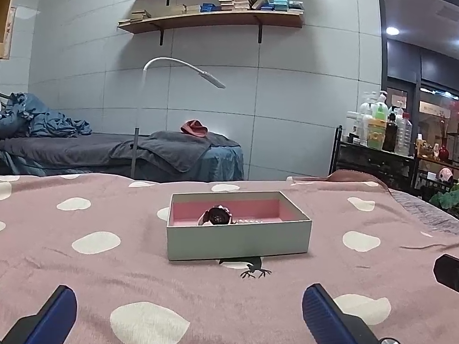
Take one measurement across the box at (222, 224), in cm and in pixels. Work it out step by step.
Physical size ≈ 19.6 cm
Edges: (166, 227), (311, 221)
Size in pixels = √((311 - 166)² + (227 - 221)²) = 145 px
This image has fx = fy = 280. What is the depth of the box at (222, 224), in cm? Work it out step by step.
Depth = focal length · physical size / size in pixels = 280 · 19.6 / 145 = 37.8 cm
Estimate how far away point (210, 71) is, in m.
1.645
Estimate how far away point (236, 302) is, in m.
0.280
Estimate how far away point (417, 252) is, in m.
0.326
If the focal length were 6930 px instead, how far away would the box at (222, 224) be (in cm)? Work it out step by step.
Depth = focal length · physical size / size in pixels = 6930 · 19.6 / 145 = 936.7 cm
